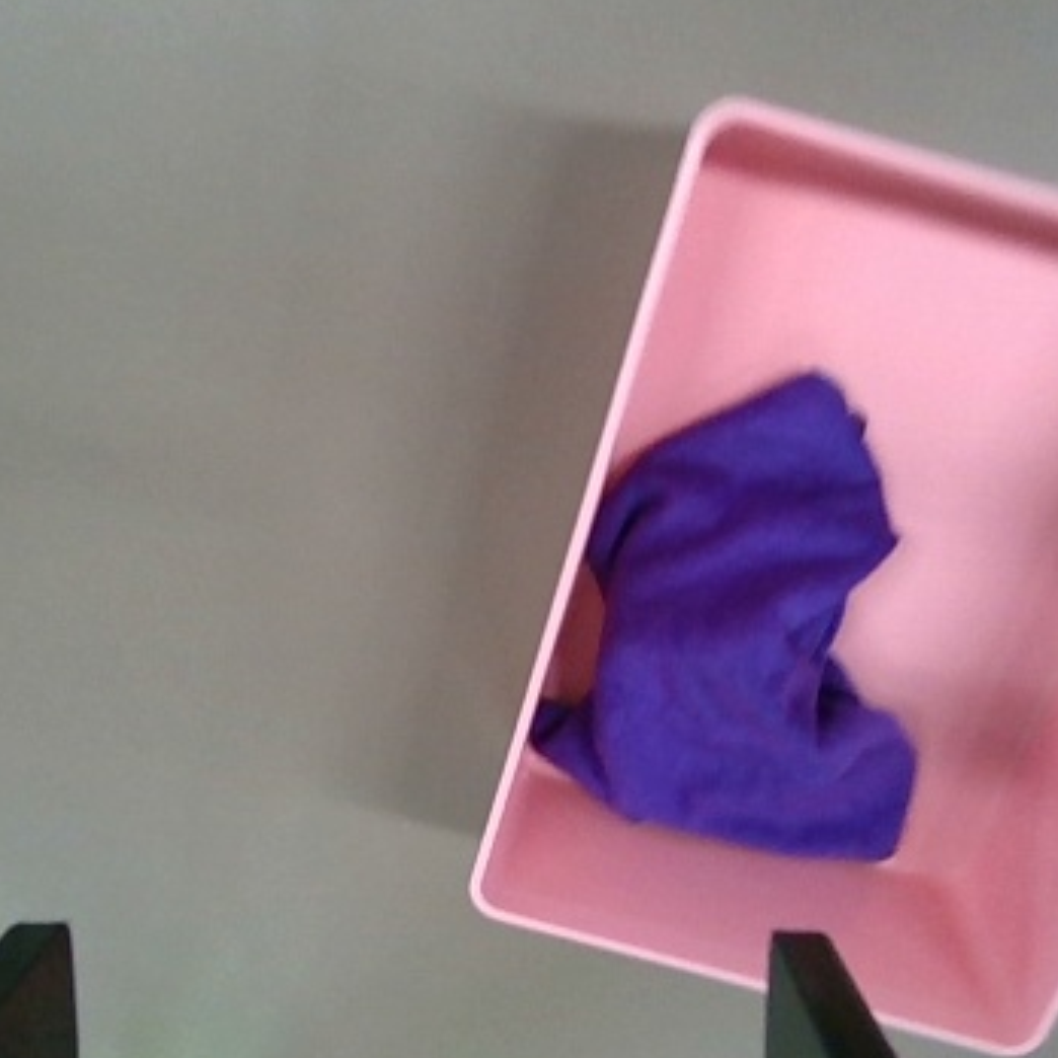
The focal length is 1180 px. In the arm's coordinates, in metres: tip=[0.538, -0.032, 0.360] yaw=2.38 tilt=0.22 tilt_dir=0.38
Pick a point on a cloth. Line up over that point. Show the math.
Cloth: pixel (746, 630)
Going straight down, the gripper lands at: (555, 404)
Error right in the picture ≈ 0.079 m
Error up in the picture ≈ -0.081 m
Picture right, in the arm's axes = (cos(yaw), sin(yaw)) = (cos(2.38), sin(2.38)) = (-0.724, 0.690)
Picture up, in the arm's axes = (-sin(yaw), cos(yaw)) = (-0.690, -0.724)
Move = error right × picture right + error up × picture up = 0.079 × (-0.724, 0.690) + (-0.081) × (-0.690, -0.724) = (-0.001, 0.113) m
New position = tip + move = (0.538, -0.032) + (-0.001, 0.113) = (0.537, 0.081) m
Distance to move = √((-0.001)² + 0.113²) = 0.113 m
Already lined up (within 0.02 m)? 0.113 ≥ 0.02, so no
